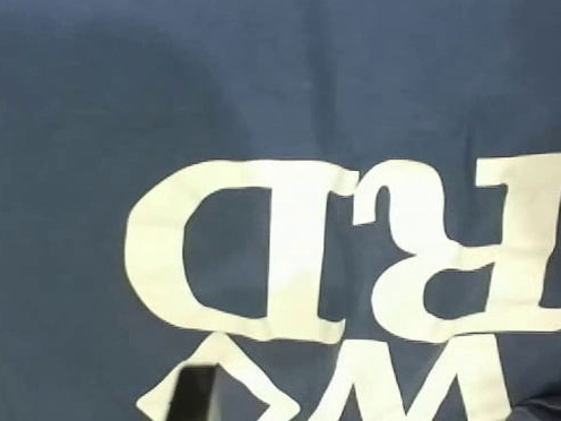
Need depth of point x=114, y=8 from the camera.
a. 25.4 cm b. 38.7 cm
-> b.
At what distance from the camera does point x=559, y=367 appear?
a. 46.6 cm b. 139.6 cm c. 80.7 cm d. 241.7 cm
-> a.
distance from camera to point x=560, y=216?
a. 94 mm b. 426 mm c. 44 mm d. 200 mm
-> b.
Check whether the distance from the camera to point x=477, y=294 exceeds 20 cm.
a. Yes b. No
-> a.
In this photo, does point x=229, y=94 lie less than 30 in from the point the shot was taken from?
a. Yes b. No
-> a.
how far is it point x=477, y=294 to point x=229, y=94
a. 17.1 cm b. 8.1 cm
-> a.
